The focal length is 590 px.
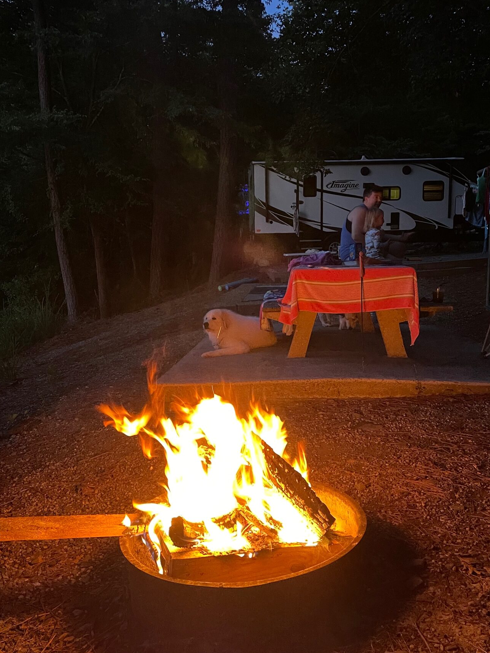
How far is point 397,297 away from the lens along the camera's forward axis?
5163 mm

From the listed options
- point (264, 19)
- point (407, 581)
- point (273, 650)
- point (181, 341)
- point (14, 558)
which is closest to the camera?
point (273, 650)

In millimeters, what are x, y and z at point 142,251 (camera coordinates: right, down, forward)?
(-4149, -3031, 24106)

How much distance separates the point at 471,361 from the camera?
5.22 metres

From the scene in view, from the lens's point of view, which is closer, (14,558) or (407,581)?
(407,581)

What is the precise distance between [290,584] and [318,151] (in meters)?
9.80

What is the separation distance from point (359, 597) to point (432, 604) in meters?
0.29

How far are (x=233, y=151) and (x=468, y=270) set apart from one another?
7.38 m

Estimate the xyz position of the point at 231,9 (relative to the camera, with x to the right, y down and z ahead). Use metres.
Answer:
(-0.35, -8.09, 15.35)

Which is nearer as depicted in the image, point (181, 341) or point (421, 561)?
point (421, 561)

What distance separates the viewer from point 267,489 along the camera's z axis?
2.51m

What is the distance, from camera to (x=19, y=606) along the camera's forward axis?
241 centimetres

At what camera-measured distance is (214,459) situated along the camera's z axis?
2706 mm

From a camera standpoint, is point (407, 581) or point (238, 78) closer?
point (407, 581)

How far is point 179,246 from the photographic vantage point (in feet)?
77.8

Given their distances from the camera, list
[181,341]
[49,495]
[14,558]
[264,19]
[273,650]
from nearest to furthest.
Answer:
[273,650] → [14,558] → [49,495] → [181,341] → [264,19]

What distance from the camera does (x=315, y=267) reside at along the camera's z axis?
19.2 ft

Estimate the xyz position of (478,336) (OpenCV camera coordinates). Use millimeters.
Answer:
(2727, 119, 6937)

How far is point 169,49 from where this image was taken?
1622 cm

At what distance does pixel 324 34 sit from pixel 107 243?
15.8m

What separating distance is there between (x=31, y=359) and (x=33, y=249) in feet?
47.9

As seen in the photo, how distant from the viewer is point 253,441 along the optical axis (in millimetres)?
2587

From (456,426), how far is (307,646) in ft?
7.73
